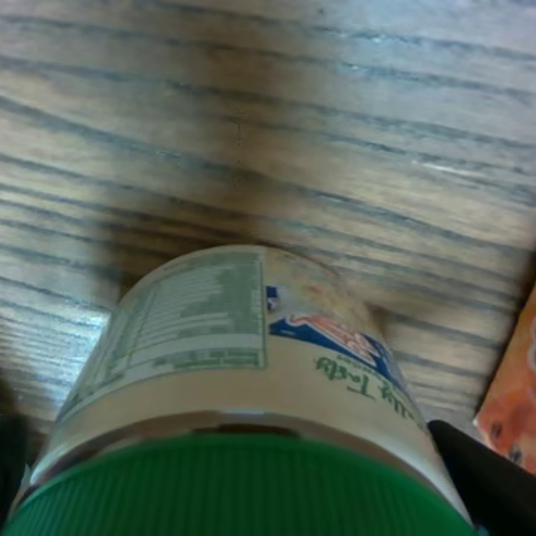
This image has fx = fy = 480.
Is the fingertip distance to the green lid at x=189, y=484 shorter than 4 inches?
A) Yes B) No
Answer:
A) Yes
